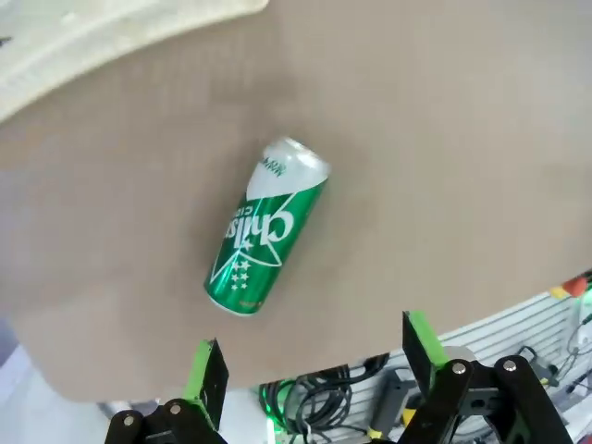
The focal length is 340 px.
Prompt: So how far is the can near x=266, y=239 from the spot at pixel x=167, y=79? Use a full sentence.
Response: The distance separating the can near x=266, y=239 and the spot at pixel x=167, y=79 is roughly 0.153 m.

Prompt: Which one is more distant from the lens: the spot at pixel x=475, y=323 or the spot at pixel x=486, y=215? Use a full sentence.
Response: When the spot at pixel x=475, y=323 and the spot at pixel x=486, y=215 are compared by camera distance, the farther is the spot at pixel x=475, y=323.

Prompt: What is the depth value of the spot at pixel x=578, y=165? Use a full sentence.
Response: The distance between the camera and the spot at pixel x=578, y=165 comes out to 0.299 m.

Prompt: I'd like the distance from the camera to the spot at pixel x=450, y=302. Use a full sentence.
Response: The spot at pixel x=450, y=302 lies at roughly 0.338 m from the camera.

Prompt: distance the spot at pixel x=475, y=323 and the spot at pixel x=211, y=271
Use a full sentence.
Response: The distance separating the spot at pixel x=475, y=323 and the spot at pixel x=211, y=271 is roughly 0.464 m.

Prompt: The spot at pixel x=450, y=302 is how far from the spot at pixel x=101, y=221? Use a full sentence.
Response: From the spot at pixel x=101, y=221 to the spot at pixel x=450, y=302 it is 0.366 m.

Prompt: Length of the straight line joining the spot at pixel x=578, y=165 and the spot at pixel x=486, y=215? Use a full sentence.
Response: From the spot at pixel x=578, y=165 to the spot at pixel x=486, y=215 it is 0.161 m.

Prompt: Checking: how far is the can near x=266, y=239 from my camera right now? Use a full sentence.
Response: The distance between the camera and the can near x=266, y=239 comes out to 0.240 m.

